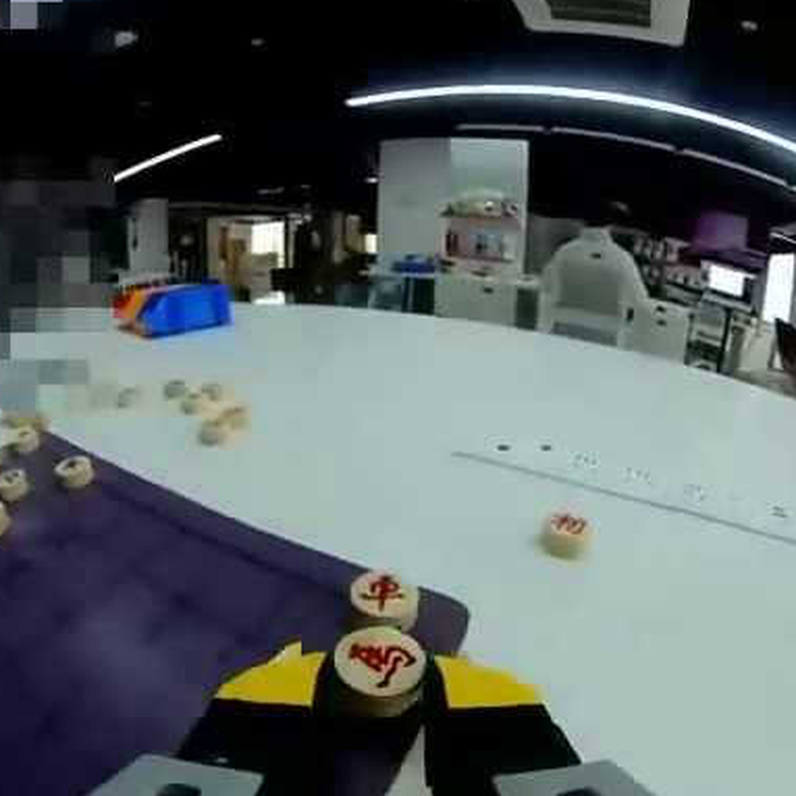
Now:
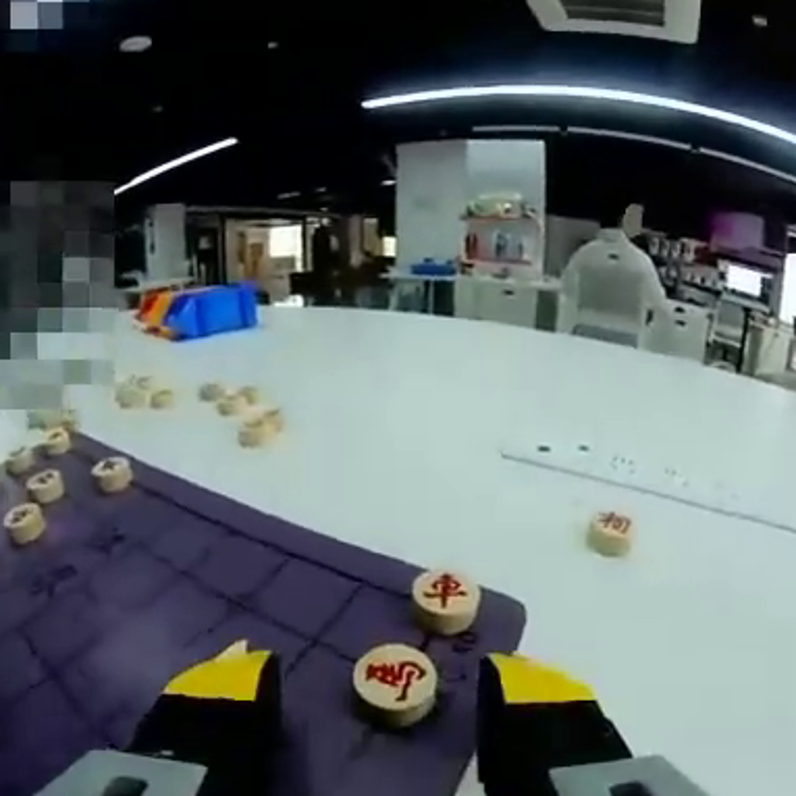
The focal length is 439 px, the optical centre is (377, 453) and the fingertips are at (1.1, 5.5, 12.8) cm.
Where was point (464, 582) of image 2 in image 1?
[403, 585]
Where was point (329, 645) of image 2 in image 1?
[265, 643]
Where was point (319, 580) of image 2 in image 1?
[261, 579]
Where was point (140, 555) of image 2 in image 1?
[95, 553]
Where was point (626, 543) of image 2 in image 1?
[580, 544]
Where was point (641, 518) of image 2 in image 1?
[597, 520]
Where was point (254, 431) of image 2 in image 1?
[215, 429]
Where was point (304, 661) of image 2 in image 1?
[240, 660]
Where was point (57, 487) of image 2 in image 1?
[21, 485]
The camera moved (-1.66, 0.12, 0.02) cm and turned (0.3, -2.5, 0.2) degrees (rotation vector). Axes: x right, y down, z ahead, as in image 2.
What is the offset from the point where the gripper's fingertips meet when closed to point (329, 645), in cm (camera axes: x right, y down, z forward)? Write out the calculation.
Match in image 1: (265, 643)
Lens distortion: too large to triangulate
Estimated depth: about 15.1 cm
Right of the camera: about -1.8 cm
Down from the camera: about 7.1 cm
From the fingertips = (right, down, depth) - fingertips = (-1.8, 7.1, 15.1) - (1.1, 5.5, 12.8) = (-2.9, 1.6, 2.3) cm
Is that point where the fingertips would close? no
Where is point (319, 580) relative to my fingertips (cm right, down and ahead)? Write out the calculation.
Match in image 1: (261, 579)
Lens distortion: too large to triangulate
Estimated depth: about 18.3 cm
Right of the camera: about -2.5 cm
Down from the camera: about 5.5 cm
From the fingertips = (right, down, depth) - fingertips = (-2.5, 5.5, 18.3) - (1.1, 5.5, 12.8) = (-3.6, 0.0, 5.5) cm
Is that point where the fingertips would close? no
